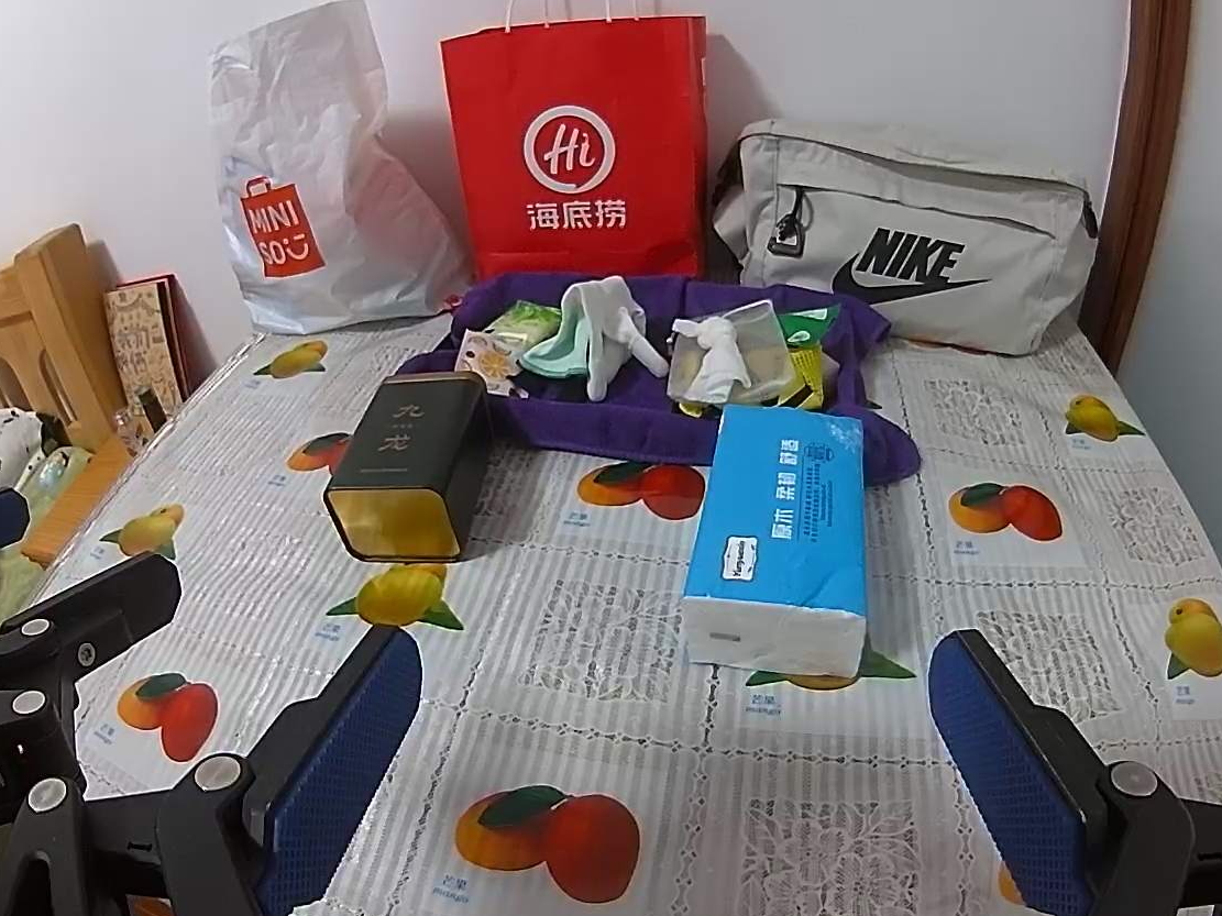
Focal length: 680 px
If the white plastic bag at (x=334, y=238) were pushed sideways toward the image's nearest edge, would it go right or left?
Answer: left
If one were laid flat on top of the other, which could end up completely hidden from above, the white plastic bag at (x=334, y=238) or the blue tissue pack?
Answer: the blue tissue pack
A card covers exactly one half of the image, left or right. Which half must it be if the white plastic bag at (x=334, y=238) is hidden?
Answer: left
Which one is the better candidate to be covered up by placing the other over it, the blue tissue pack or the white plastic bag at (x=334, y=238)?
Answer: the blue tissue pack
